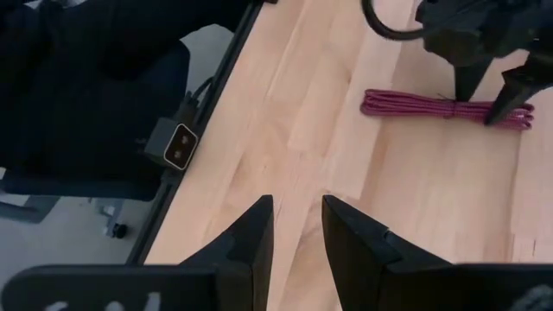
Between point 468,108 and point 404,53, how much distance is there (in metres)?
0.098

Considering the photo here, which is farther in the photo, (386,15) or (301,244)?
(386,15)

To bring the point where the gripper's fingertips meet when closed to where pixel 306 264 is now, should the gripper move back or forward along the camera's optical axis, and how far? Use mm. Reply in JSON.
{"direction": "forward", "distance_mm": 171}

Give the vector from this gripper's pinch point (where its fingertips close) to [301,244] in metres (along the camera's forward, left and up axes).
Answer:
(0.178, -0.017, -0.072)

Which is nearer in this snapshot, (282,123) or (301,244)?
(301,244)

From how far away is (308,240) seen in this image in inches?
11.31

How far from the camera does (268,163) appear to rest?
0.322 metres

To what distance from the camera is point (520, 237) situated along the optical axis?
0.849 feet

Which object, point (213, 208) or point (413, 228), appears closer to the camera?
point (413, 228)

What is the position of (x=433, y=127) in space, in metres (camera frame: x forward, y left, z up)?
(0.305, -0.174, 0.033)

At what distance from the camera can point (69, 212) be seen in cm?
122.1

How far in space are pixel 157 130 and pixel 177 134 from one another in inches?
0.86

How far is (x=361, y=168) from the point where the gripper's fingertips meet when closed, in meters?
0.211

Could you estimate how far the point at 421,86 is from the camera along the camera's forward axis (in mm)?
324

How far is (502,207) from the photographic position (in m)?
0.269

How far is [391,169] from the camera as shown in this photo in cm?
29.8

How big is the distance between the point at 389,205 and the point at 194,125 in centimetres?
22.9

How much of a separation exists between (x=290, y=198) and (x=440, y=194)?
152mm

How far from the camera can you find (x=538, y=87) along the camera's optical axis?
241mm

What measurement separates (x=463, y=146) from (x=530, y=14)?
0.132 m

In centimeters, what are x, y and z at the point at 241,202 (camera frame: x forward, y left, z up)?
(31.1, 3.7, -5.1)

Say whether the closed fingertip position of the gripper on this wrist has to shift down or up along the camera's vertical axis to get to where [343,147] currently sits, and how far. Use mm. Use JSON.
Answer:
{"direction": "up", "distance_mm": 29}

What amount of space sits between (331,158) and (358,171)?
0.032m

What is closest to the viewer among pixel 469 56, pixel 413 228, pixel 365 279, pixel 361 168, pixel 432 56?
pixel 365 279

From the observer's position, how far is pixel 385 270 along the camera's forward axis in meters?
0.057

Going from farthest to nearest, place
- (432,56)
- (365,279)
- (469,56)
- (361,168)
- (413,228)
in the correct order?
1. (432,56)
2. (361,168)
3. (413,228)
4. (469,56)
5. (365,279)

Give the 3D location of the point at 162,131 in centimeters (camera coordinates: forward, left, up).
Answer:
(29.3, 11.8, 2.7)
